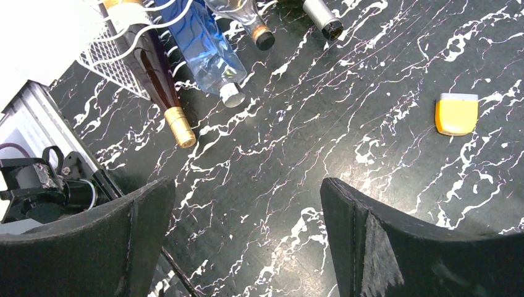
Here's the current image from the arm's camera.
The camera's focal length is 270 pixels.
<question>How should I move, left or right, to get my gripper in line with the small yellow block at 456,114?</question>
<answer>right</answer>
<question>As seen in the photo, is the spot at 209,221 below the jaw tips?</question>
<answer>yes</answer>
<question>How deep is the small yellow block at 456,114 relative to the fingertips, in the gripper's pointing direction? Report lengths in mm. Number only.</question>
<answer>171</answer>
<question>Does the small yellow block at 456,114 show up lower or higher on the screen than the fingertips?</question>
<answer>higher</answer>
